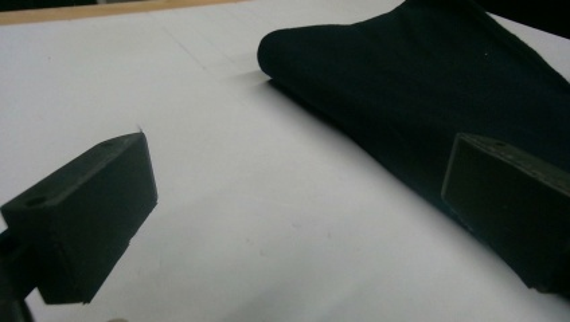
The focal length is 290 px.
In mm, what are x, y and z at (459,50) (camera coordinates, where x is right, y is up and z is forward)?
(190, 122, 317)

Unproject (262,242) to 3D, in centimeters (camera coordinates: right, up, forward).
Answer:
(-1.1, -4.0, 14.3)

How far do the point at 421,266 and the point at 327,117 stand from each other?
12.5cm

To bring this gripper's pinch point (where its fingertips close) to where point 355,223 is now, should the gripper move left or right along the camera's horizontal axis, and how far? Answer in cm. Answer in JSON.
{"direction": "right", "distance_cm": 3.3}

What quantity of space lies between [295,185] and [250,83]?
119mm

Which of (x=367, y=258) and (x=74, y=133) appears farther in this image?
(x=74, y=133)

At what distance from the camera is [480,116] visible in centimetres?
24.5

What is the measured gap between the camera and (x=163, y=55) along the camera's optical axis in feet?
0.901

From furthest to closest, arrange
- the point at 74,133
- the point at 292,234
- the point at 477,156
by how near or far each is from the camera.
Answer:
the point at 74,133
the point at 292,234
the point at 477,156

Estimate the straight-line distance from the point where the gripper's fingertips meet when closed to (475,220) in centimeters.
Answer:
5.9

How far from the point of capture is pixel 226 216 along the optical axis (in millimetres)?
152

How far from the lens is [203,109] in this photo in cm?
22.0

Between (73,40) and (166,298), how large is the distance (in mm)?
276

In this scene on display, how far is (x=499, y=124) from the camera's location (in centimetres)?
24.0

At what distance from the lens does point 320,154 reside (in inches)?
7.67

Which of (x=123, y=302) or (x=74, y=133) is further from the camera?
(x=74, y=133)

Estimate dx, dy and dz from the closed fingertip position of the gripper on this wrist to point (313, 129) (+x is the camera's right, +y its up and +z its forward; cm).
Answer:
(1.6, 1.9, 10.6)

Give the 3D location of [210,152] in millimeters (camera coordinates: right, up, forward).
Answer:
(-48, 6, 186)

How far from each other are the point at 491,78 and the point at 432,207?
0.665ft

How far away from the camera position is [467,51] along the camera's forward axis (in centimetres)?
31.7

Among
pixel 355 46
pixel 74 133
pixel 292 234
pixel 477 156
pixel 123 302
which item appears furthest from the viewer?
pixel 355 46

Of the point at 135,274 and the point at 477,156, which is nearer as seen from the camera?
the point at 477,156

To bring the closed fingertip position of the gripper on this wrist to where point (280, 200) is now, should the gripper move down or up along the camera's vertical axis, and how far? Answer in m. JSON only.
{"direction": "down", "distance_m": 0.027}

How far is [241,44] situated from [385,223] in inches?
9.44

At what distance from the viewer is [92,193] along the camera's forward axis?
0.207 feet

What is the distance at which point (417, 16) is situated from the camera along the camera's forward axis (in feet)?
1.106

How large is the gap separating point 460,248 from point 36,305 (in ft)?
0.616
